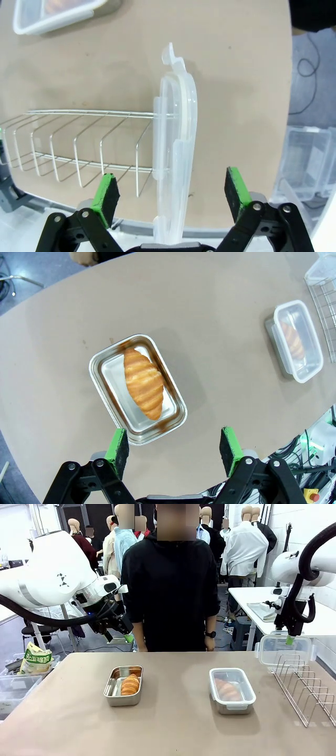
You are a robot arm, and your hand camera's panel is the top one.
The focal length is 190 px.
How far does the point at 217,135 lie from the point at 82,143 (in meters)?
0.223

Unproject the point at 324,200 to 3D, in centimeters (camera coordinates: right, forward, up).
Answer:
(129.2, 111.7, -57.7)

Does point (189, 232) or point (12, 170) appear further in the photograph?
point (189, 232)

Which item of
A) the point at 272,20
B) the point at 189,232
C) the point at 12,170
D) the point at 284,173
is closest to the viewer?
the point at 272,20

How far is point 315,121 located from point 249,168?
1160mm

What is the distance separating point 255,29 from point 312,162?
50.45 inches

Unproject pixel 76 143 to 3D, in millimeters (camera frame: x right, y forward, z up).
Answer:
(-160, 312, -22)

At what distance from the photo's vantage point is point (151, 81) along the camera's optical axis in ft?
0.867

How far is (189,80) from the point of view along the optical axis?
113mm

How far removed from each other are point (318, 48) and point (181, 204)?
4.514 feet

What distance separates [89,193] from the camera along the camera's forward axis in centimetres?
33.8

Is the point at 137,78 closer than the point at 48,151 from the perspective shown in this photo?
Yes

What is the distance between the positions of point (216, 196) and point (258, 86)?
18.7 cm

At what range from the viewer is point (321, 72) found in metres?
0.928

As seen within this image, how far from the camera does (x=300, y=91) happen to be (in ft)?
3.274

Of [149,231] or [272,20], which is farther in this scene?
[149,231]

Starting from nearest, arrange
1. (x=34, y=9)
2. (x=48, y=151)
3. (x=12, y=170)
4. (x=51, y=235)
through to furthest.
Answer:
(x=51, y=235) < (x=34, y=9) < (x=48, y=151) < (x=12, y=170)

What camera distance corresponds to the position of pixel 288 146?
3.489ft

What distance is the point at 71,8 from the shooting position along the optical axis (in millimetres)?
239

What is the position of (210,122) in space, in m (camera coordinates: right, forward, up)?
(0.061, 0.268, 0.010)

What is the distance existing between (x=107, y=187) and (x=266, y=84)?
0.239m

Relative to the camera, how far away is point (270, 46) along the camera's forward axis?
22.3 centimetres

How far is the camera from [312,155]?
1048 millimetres
